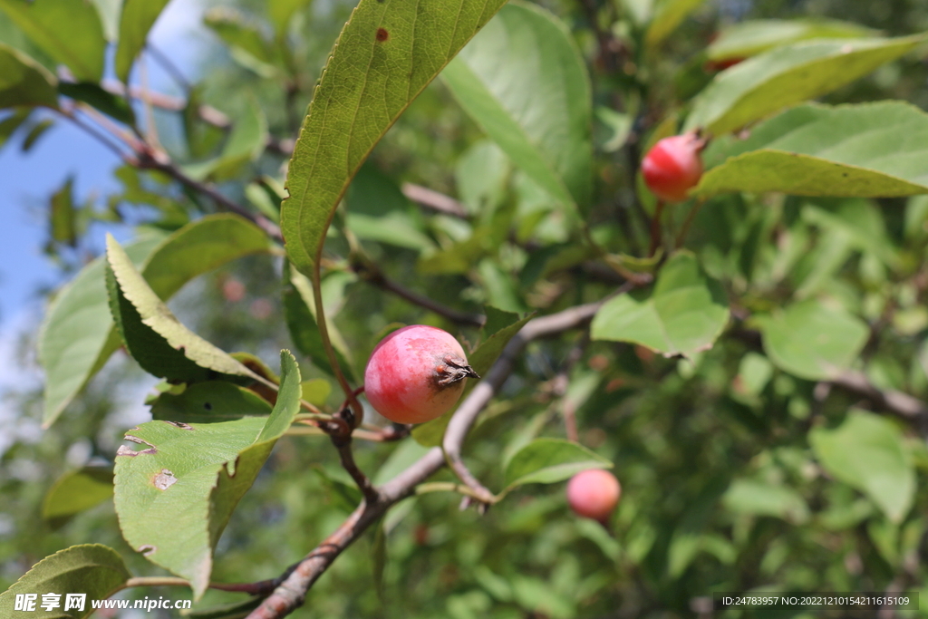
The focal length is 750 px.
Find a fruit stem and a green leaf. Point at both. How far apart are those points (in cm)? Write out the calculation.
Fruit stem: pixel (656, 228), depth: about 18.7 cm
Green leaf: pixel (195, 480), depth: about 11.2 cm
Offset in the image plane: about 9.9 cm
Depth offset = 18.7 - 11.2 = 7.5 cm
Distance = sqrt(offset in the image plane^2 + depth offset^2) = sqrt(9.9^2 + 7.5^2) = 12.4 cm
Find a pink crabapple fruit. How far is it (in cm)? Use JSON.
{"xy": [416, 374], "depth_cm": 12.2}
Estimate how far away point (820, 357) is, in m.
0.210
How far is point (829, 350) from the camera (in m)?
0.213
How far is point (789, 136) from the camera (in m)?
0.168
